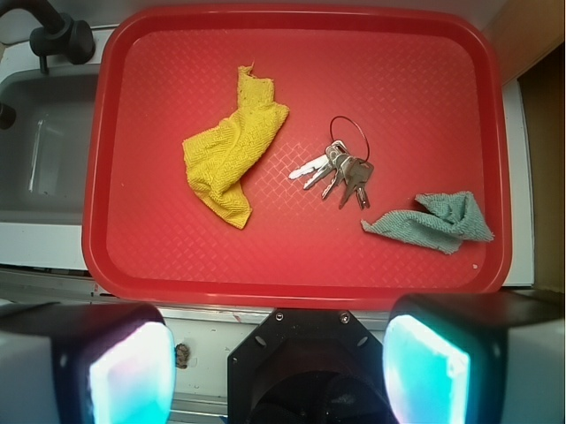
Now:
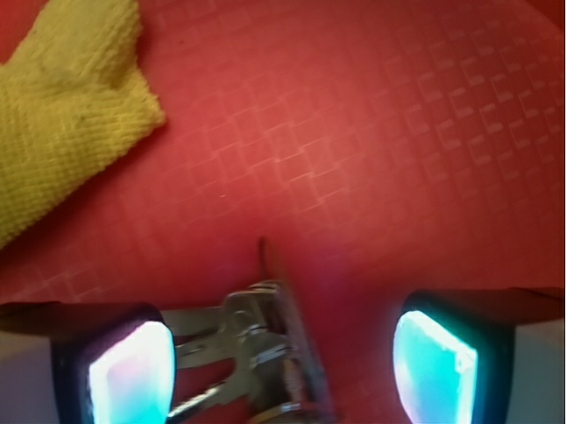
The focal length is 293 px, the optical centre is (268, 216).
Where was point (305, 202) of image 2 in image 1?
[333, 122]
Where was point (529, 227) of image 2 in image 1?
[410, 106]
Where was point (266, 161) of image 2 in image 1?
[318, 114]
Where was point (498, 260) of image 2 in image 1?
[403, 119]
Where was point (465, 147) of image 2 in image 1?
[376, 90]
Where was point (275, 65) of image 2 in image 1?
[310, 87]
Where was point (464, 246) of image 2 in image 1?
[389, 119]
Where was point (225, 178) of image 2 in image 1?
[307, 123]
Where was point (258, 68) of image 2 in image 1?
[305, 89]
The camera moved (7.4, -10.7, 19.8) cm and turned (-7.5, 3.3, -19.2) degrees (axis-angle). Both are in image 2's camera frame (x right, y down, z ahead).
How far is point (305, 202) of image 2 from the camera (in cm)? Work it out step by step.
Same point in image 1: (333, 122)
Lens distortion: small
Without the rotation = (333, 122) rotated by (7.5, -3.3, 19.2) degrees = (353, 105)
Disparity in y = 105 - 202 = -97 px
Pixels from centre = 105 - 216 = -111 px
Depth = (focal length × move down - pixels from centre × move ahead) / disparity = (293 × (-10.7) - (-111) × 19.8) / (-97) = (-3135.1 - (-2197.8)) / (-97) = -937.3 / (-97) = 9.7 cm
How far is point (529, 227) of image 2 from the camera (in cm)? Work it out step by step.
Same point in image 1: (410, 106)
Lens distortion: too large to triangulate
Depth ≈ 10.1 cm
